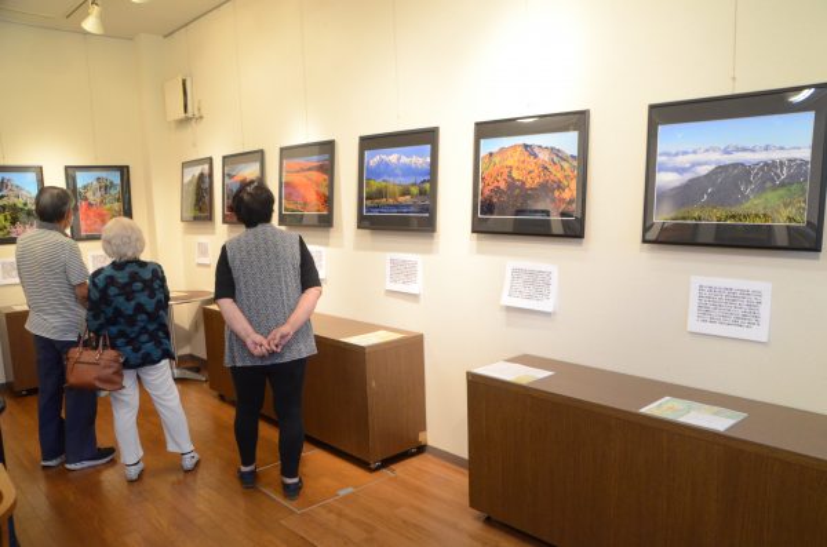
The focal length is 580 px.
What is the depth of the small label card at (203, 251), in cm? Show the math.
Opposite edges: (203, 240), (203, 266)
Real span: about 24.6 cm
Span in the image = 266 - 240 = 26 px
Distance from the camera = focal length * real span / span in the image = 580 * 24.6 / 26 = 548.8 cm
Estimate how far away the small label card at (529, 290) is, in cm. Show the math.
Opposite edges: (502, 287), (557, 287)
Real span: about 26.8 cm
Span in the image = 557 - 502 = 55 px
Distance from the camera = focal length * real span / span in the image = 580 * 26.8 / 55 = 282.6 cm
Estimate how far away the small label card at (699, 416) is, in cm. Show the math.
Opposite edges: (639, 411), (747, 415)
Real span: about 37.6 cm
Span in the image = sqrt((747 - 639)^2 + (415 - 411)^2) = 108 px
Distance from the camera = focal length * real span / span in the image = 580 * 37.6 / 108 = 201.9 cm
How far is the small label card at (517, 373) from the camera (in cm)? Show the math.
Opposite edges: (472, 370), (553, 373)
Real span: about 36.0 cm
Span in the image = sqrt((553 - 472)^2 + (373 - 370)^2) = 81 px
Distance from the camera = focal length * real span / span in the image = 580 * 36.0 / 81 = 257.8 cm
